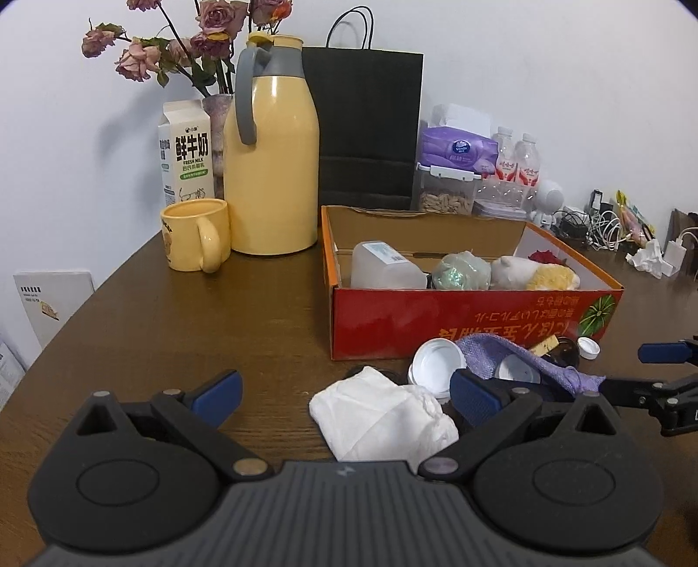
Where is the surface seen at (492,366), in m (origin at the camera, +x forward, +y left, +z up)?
(0.239, -0.116, -0.059)

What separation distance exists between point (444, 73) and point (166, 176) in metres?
0.574

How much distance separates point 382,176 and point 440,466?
1.785 feet

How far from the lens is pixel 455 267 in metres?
0.332

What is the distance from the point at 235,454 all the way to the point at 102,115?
2.764ft

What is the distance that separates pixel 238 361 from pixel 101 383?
0.131 m

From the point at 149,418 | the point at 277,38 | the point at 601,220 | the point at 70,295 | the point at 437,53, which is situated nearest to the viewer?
the point at 149,418

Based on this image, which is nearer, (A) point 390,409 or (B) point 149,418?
(B) point 149,418

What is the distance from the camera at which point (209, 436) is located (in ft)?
0.228

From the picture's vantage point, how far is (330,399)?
0.215 meters

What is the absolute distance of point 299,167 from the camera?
0.413 m

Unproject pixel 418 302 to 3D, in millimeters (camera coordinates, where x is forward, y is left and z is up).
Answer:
(243, -54, -8)

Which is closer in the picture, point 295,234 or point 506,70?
point 295,234

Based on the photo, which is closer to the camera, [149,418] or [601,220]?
[149,418]

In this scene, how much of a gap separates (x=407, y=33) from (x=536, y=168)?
405mm

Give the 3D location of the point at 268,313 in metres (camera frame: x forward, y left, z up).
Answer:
(0.328, 0.080, -0.022)

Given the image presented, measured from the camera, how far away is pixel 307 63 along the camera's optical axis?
452 millimetres

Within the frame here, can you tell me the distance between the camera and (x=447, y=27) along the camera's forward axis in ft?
1.607

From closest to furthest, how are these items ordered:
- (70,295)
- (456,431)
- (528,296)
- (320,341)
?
(456,431), (528,296), (320,341), (70,295)

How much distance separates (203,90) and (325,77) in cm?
21.4

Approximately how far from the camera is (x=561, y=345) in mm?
264

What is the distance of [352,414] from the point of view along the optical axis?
0.206 m

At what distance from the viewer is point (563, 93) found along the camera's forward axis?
1.801 ft
